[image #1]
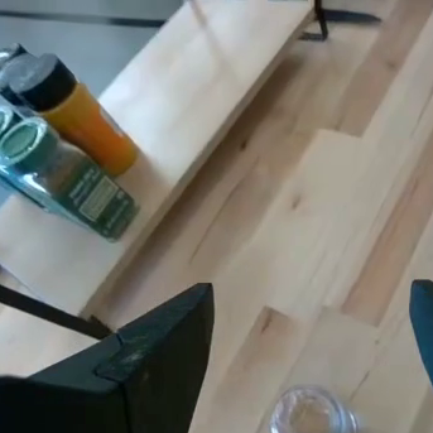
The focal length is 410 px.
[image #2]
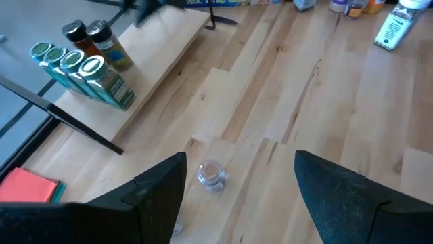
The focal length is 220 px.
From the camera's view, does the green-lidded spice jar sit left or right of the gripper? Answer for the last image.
Left
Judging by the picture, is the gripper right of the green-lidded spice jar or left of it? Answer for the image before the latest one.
Right
